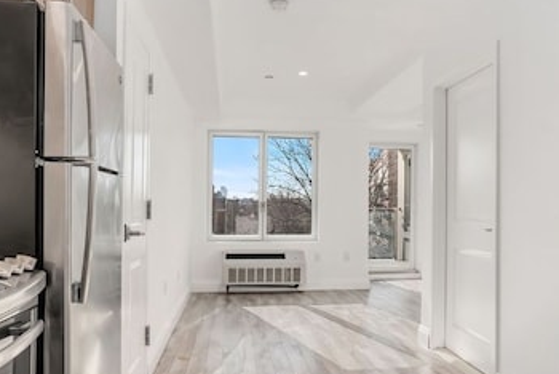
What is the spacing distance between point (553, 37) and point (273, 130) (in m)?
4.54

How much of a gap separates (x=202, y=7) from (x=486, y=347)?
2707mm

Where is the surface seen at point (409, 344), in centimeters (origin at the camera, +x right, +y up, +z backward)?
(104, -125, -381)

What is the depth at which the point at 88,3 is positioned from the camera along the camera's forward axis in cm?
223

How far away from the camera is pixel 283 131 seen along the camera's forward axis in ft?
22.0

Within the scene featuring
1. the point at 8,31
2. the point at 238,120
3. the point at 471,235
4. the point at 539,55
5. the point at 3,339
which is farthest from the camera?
the point at 238,120

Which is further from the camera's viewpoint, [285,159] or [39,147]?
[285,159]

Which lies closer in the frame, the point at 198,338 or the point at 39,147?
the point at 39,147

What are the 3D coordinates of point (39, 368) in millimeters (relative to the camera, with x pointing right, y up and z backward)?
(-700, -531, -1441)

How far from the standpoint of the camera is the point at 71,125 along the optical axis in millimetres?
1501

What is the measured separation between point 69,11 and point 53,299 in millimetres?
865

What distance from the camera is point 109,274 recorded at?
74.2 inches

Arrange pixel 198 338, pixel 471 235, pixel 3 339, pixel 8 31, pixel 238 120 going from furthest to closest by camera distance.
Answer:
pixel 238 120 → pixel 198 338 → pixel 471 235 → pixel 8 31 → pixel 3 339

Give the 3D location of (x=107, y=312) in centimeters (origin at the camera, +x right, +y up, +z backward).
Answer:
(-65, -48, -186)

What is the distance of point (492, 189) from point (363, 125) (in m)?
3.85

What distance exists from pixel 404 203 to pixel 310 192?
1888mm

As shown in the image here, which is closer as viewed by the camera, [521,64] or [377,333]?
[521,64]

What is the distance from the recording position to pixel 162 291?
3.74 meters

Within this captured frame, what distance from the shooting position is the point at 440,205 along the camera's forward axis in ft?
12.0

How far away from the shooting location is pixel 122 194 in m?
2.18

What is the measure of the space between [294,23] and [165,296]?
233 cm

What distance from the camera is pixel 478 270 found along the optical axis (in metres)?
3.19

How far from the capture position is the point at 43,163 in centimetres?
148
